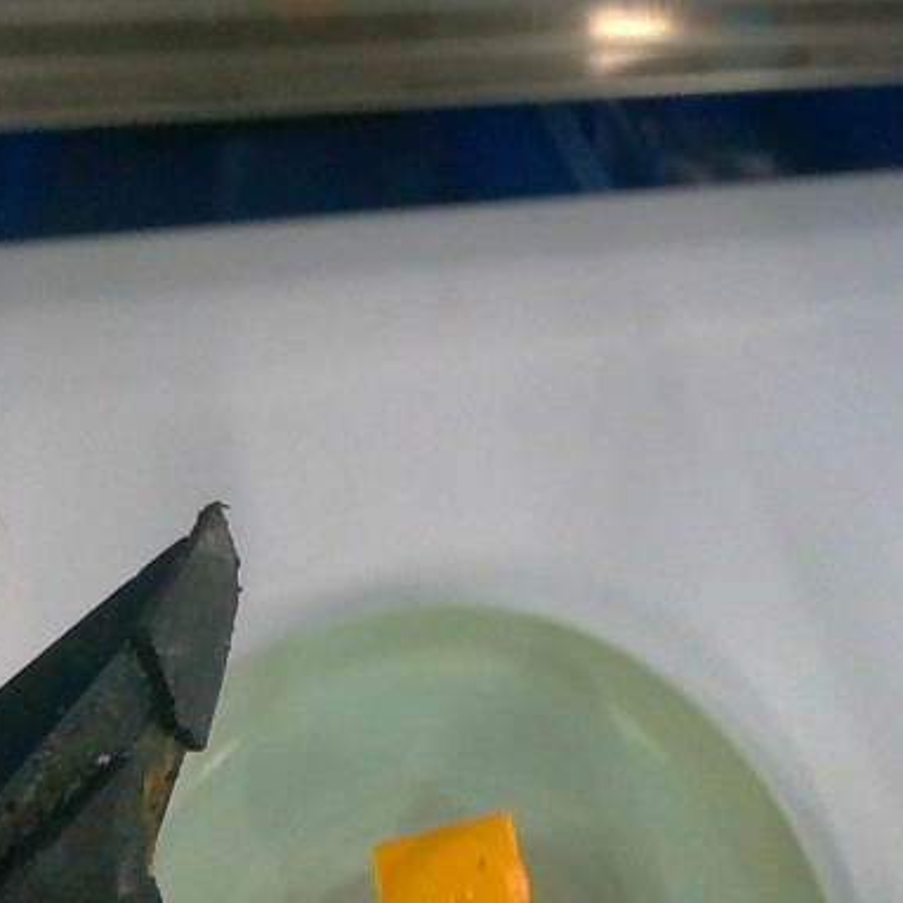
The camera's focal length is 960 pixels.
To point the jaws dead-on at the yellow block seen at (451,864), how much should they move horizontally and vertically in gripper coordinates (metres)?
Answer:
0.024 left; 0.110 down
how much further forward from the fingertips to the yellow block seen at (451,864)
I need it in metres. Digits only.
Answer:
0.035
